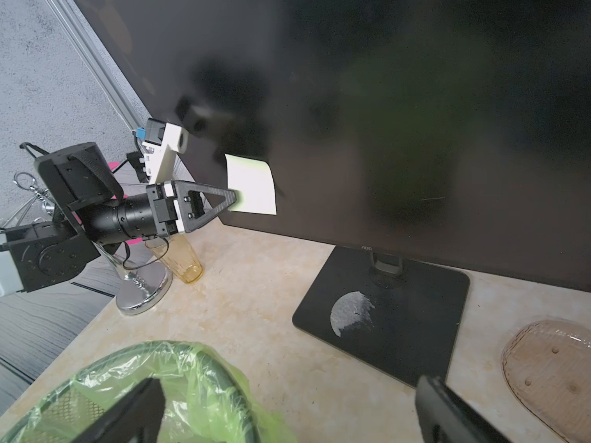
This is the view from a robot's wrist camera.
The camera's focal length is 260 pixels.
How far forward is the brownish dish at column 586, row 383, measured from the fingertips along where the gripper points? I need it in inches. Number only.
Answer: 5.6
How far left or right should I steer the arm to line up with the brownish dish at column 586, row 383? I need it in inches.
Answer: right 13.7
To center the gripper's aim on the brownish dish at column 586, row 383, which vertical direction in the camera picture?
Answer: down
